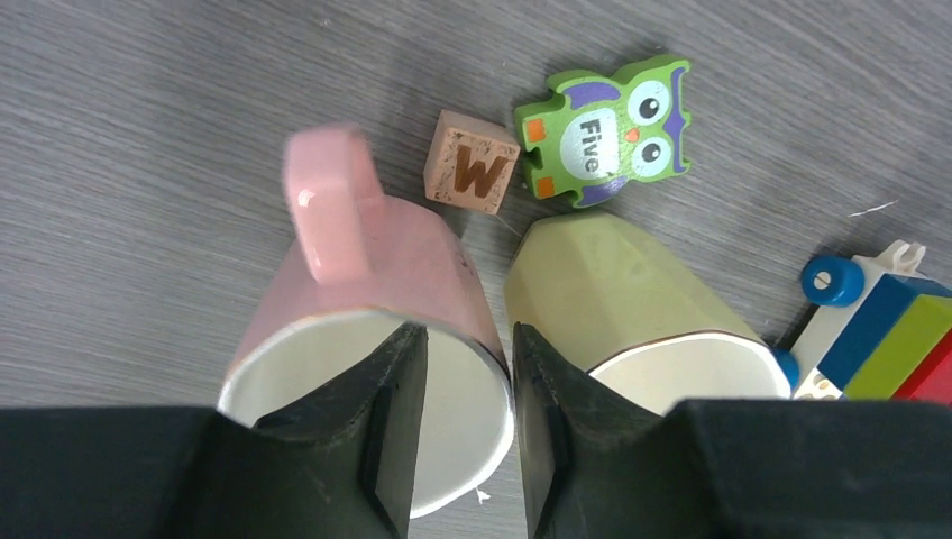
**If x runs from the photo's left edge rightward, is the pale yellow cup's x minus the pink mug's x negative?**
No

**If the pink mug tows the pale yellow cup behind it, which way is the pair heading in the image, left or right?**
Left

